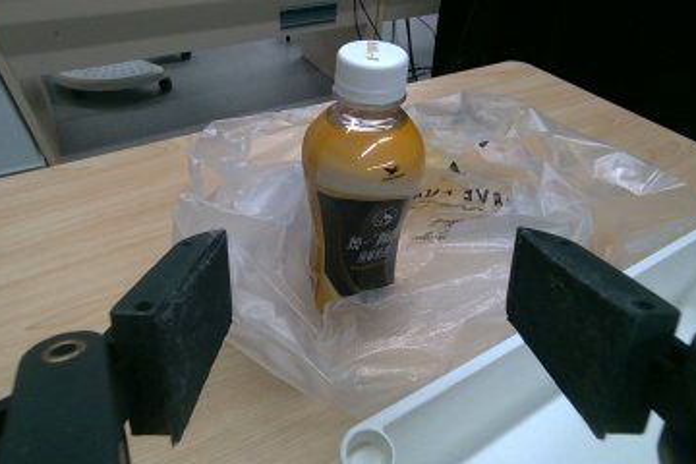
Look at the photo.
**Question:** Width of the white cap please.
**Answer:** 0.028 m

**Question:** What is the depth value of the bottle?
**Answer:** 0.179 m

